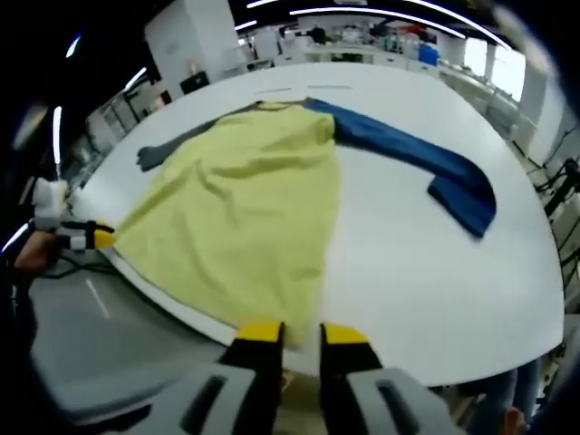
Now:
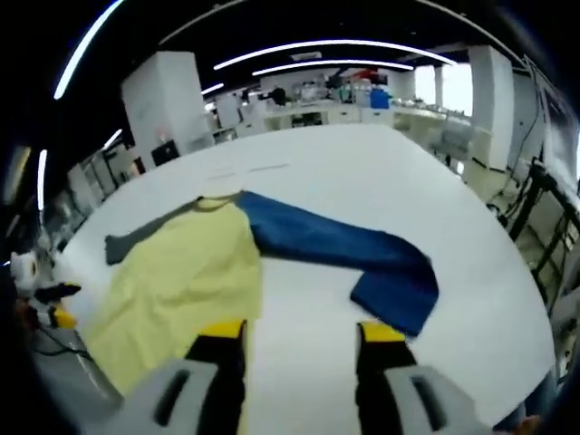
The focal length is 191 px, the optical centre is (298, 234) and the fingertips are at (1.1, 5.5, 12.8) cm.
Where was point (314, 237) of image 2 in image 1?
[389, 139]
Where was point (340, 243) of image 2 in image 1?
[415, 149]
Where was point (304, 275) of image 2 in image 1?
[383, 165]
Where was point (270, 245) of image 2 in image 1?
[349, 135]
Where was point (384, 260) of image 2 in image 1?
[455, 172]
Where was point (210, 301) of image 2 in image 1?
[286, 169]
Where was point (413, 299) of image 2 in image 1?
[477, 209]
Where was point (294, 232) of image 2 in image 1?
[371, 132]
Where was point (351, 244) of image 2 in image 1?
[425, 152]
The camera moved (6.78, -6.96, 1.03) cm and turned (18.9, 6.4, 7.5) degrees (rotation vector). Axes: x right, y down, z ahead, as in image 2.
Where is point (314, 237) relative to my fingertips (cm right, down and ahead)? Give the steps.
Match in image 1: (389, 139)
Lens distortion: too large to triangulate
Depth by eye ≈ 25.0 cm
Right of the camera = (x - centre x) · depth / focal length = (314 - 298) · 25.0 / 191 = 2.1 cm
Down from the camera = (y - centre y) · depth / focal length = (237 - 234) · 25.0 / 191 = 0.4 cm
Offset = (right, down, depth) - fingertips = (2.1, 0.4, 25.0) - (1.1, 5.5, 12.8) = (1.0, -5.1, 12.2) cm
Would the fingertips close on that exact spot? no
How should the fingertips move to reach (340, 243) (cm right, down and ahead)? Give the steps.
Match in image 1: (415, 149)
Lens distortion: too large to triangulate
Depth by eye ≈ 23.6 cm
Right of the camera = (x - centre x) · depth / focal length = (340 - 298) · 23.6 / 191 = 5.2 cm
Down from the camera = (y - centre y) · depth / focal length = (243 - 234) · 23.6 / 191 = 1.1 cm
Offset = (right, down, depth) - fingertips = (5.2, 1.1, 23.6) - (1.1, 5.5, 12.8) = (4.1, -4.4, 10.8) cm
Would the fingertips close on that exact spot? no
